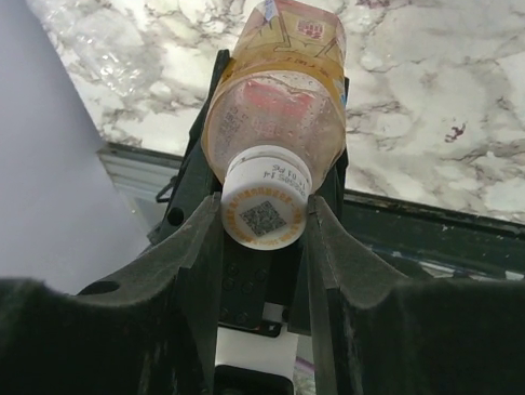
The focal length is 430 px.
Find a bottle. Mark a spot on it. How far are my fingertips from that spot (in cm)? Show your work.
Where the fingertips would meet: pixel (269, 207), depth ≈ 14.9 cm
Bottle: pixel (274, 127), depth ≈ 16.2 cm
Forward = object depth - fingertip depth = 16.2 - 14.9 = 1.3 cm
Right of the fingertips ≈ 0.1 cm
Down from the fingertips ≈ -2.9 cm
Straight-line distance = √(forward² + right² + down²) = √(1.3² + 0.1² + (-2.9)²) = 3.2 cm
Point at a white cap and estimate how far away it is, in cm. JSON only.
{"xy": [267, 185], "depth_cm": 13.2}
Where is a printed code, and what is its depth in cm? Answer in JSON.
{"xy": [263, 218], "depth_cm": 13.8}
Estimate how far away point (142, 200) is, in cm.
79.8
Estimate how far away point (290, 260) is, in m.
0.227
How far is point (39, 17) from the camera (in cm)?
61.6
